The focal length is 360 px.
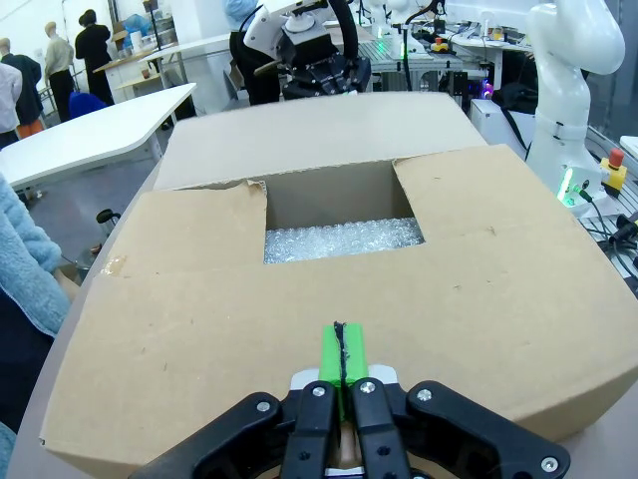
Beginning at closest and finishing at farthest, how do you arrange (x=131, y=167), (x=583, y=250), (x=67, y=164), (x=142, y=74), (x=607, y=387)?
(x=607, y=387), (x=583, y=250), (x=67, y=164), (x=131, y=167), (x=142, y=74)

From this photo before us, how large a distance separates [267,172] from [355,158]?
82mm

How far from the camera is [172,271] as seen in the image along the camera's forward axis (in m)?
0.230

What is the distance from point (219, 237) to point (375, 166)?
156 mm

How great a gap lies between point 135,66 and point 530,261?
14.501ft

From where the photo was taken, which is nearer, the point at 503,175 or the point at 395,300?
the point at 395,300

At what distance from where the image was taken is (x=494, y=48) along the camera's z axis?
1674 millimetres

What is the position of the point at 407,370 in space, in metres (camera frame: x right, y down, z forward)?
(0.041, 0.057, 0.154)

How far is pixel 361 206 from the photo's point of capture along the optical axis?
13.87 inches

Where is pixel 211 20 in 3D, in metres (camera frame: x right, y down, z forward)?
(-1.098, -2.311, 3.130)

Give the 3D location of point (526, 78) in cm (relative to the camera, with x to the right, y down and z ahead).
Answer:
(128.8, -102.0, 180.0)

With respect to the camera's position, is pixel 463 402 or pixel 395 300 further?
pixel 395 300

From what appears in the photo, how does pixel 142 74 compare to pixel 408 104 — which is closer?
pixel 408 104

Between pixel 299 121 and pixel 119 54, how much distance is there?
468.2 centimetres

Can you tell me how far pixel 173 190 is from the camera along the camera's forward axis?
0.321 m

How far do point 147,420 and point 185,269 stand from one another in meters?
0.111

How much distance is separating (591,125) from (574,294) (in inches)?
148.93

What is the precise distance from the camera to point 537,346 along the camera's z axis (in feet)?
0.495

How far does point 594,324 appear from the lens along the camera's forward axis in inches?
5.98

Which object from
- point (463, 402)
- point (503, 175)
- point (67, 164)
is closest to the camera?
point (463, 402)

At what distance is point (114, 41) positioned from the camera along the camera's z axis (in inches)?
142.67

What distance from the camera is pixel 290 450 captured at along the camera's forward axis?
0.082 m

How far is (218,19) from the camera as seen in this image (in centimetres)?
318.6
